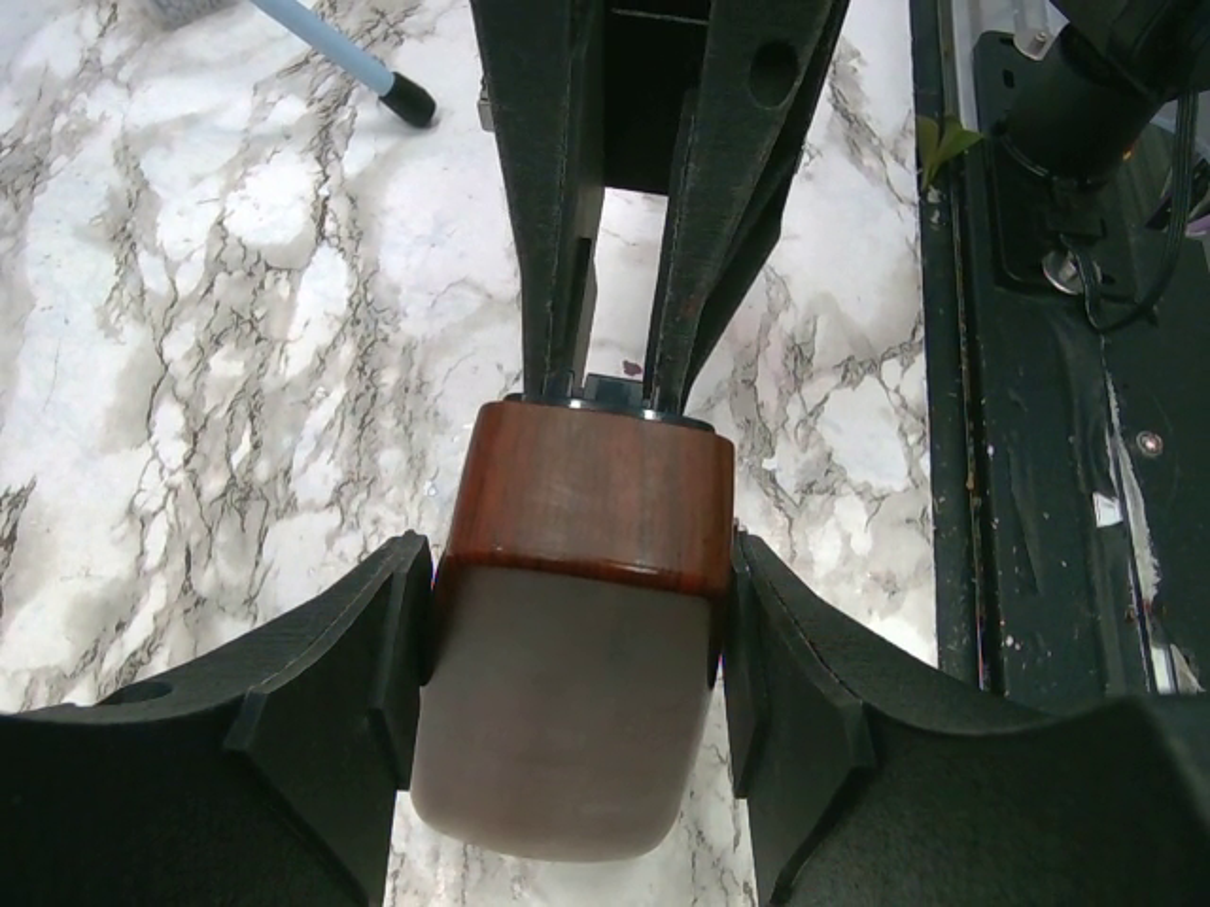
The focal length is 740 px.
The brown metronome: how wide? -> Best guess: 41 mm.
Let me know the depth of the brown metronome. -> That's 95 mm.
